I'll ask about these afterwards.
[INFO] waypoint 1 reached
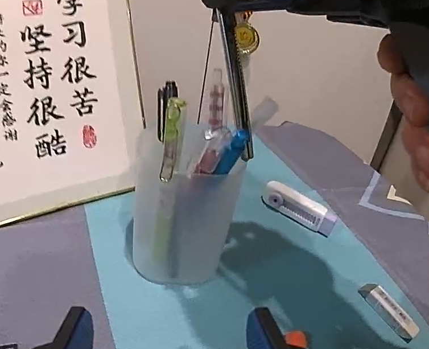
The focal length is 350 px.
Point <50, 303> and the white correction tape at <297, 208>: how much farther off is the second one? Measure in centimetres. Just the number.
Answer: 13.1
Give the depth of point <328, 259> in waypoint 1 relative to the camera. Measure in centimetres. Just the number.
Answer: 29.7
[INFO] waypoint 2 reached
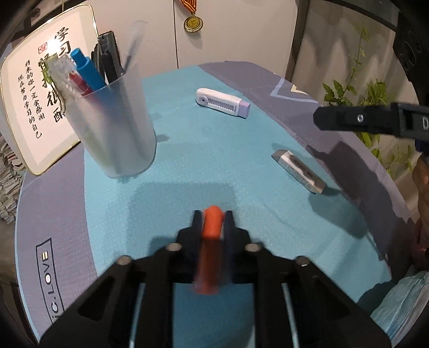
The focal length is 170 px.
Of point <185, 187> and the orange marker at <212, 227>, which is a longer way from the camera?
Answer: point <185, 187>
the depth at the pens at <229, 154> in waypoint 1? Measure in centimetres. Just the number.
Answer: 18.2
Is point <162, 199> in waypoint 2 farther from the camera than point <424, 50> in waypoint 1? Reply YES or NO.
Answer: YES
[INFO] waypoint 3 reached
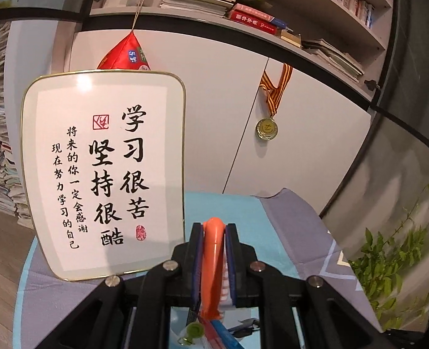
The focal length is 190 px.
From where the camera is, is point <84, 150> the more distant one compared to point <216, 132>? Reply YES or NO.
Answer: NO
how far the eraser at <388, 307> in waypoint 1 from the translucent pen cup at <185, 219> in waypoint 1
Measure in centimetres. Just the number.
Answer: 18.0
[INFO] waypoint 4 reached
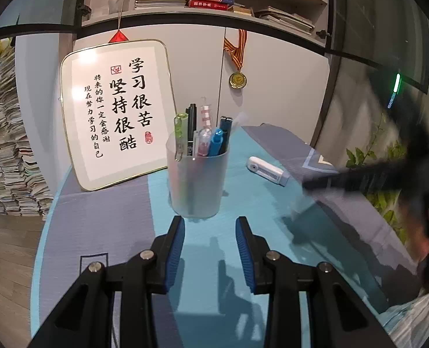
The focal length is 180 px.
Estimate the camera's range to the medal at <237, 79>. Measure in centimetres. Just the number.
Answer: 55.9
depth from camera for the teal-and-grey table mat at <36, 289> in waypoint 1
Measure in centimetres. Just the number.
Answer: 20.9
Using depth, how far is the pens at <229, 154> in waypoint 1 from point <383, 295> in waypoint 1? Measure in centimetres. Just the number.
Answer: 18.5
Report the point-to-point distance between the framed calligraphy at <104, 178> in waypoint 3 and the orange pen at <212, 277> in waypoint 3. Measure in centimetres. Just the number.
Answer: 14.9
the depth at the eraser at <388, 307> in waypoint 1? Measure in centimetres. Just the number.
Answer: 24.2
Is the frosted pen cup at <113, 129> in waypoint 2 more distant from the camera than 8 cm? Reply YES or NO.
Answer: YES
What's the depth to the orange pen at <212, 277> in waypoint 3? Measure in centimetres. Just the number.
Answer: 9.4
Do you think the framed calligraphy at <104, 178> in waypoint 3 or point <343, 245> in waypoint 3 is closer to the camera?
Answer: framed calligraphy at <104, 178> in waypoint 3
